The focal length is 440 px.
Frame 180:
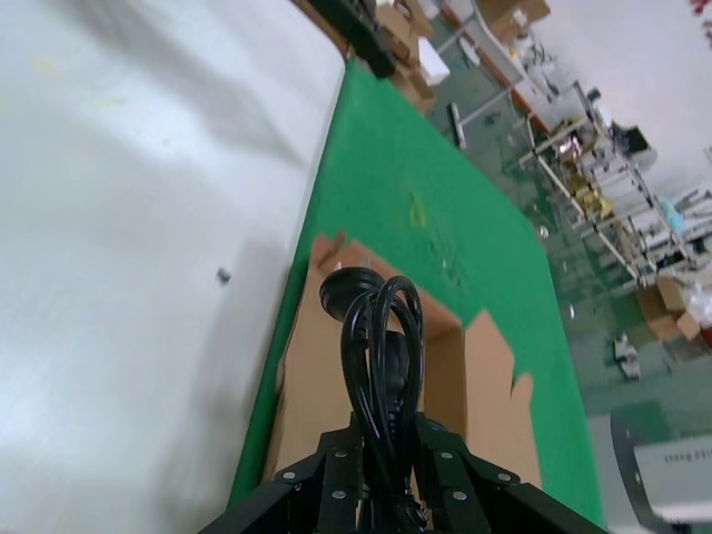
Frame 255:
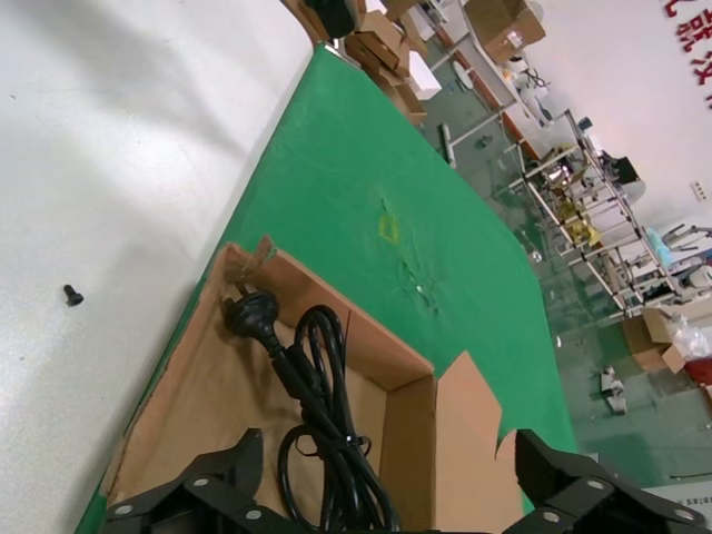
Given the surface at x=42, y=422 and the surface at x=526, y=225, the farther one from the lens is the surface at x=526, y=225.
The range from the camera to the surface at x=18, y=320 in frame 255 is 0.22 metres.
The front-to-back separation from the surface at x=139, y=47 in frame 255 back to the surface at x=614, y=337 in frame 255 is 3.98 metres.
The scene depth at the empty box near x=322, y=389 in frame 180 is 0.37 metres.
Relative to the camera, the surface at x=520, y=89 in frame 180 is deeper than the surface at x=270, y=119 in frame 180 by 4.23 metres.
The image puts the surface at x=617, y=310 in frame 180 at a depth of 4.15 metres.
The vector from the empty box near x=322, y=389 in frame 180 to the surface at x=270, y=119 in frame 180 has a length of 0.33 metres.
